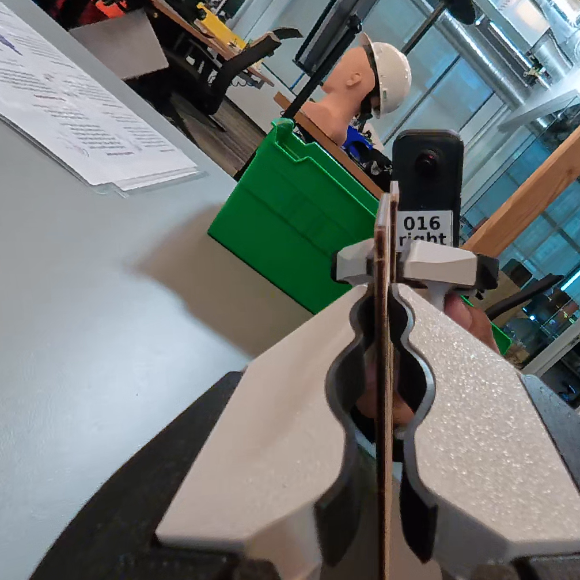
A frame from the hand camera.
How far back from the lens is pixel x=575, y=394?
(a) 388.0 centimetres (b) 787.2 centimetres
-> (a)
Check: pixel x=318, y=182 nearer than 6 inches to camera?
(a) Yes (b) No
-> (b)
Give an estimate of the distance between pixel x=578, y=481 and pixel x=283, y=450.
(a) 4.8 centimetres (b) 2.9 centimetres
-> (a)
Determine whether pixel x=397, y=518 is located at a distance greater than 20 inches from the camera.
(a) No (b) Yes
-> (a)
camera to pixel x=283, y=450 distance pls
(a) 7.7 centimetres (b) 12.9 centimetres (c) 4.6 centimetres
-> (a)
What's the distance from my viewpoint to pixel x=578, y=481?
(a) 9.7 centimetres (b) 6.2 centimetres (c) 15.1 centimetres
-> (b)
